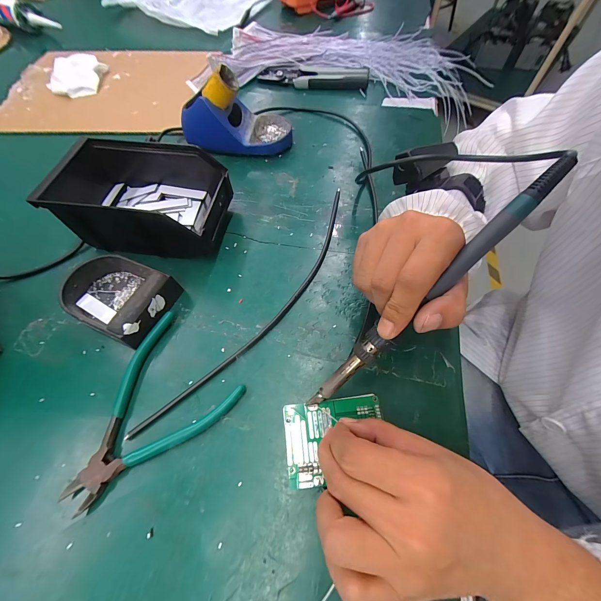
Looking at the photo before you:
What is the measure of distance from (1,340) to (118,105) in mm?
418

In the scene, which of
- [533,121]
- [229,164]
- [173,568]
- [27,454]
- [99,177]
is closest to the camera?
[173,568]

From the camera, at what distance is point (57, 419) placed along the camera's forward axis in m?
0.250

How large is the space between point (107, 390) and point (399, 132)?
49.4 cm

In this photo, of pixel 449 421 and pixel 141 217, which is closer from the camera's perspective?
pixel 449 421

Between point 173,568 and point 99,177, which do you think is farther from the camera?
point 99,177

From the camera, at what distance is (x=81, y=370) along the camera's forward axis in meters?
0.271

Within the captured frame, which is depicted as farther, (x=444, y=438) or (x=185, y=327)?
(x=185, y=327)

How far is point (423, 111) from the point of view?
45.1cm

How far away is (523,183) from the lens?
0.287m

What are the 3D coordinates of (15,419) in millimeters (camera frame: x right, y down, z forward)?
(-254, 106, 251)

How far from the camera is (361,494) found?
6.48 inches

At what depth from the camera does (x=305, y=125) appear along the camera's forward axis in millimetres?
445

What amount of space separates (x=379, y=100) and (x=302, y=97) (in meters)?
0.130

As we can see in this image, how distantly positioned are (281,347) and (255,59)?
1.725 ft

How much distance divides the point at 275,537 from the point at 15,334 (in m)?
0.318

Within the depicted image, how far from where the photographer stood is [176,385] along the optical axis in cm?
26.0

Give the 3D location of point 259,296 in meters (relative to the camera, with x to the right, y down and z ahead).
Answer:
(-0.044, -0.004, 0.302)

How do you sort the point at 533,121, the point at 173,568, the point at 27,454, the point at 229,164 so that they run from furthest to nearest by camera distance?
the point at 229,164, the point at 533,121, the point at 27,454, the point at 173,568

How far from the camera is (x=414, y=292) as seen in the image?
181 mm

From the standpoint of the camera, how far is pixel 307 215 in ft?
1.158

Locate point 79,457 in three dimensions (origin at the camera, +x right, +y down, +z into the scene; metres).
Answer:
(-0.183, 0.130, 0.233)

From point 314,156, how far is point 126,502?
440mm
